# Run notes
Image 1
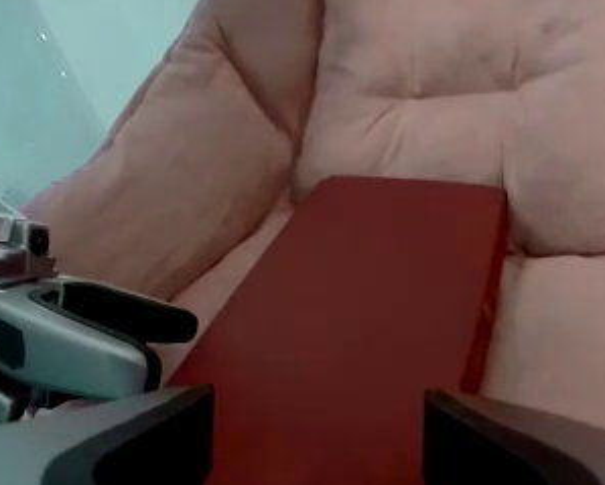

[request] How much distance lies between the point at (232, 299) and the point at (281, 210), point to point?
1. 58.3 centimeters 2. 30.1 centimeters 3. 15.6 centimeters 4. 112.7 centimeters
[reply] 3
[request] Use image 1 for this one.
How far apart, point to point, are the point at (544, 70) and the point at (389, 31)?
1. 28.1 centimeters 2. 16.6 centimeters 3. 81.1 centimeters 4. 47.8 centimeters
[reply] 2
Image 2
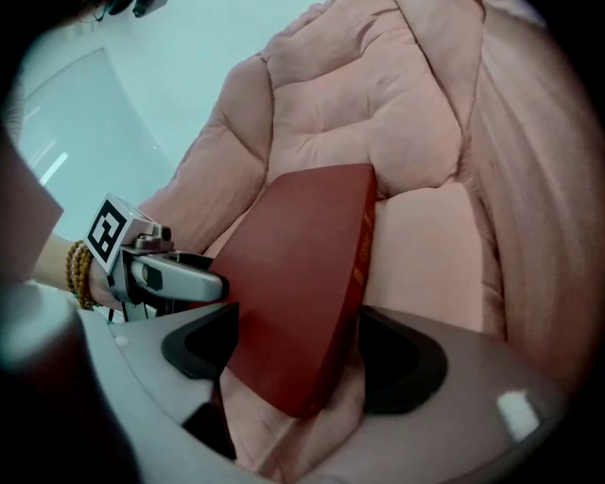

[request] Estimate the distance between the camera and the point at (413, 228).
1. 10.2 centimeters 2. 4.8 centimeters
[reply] 1
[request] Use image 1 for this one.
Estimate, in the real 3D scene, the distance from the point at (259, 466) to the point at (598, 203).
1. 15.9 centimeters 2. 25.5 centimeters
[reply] 2
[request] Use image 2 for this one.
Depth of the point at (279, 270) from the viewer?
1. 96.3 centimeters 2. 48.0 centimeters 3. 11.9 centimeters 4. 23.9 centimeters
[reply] 3
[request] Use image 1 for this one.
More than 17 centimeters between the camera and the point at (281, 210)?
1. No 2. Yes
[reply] 2
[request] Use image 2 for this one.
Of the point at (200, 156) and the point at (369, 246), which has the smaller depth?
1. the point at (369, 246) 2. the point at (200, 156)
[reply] 1
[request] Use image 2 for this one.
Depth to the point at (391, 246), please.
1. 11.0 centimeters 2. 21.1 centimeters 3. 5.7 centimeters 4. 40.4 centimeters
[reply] 1
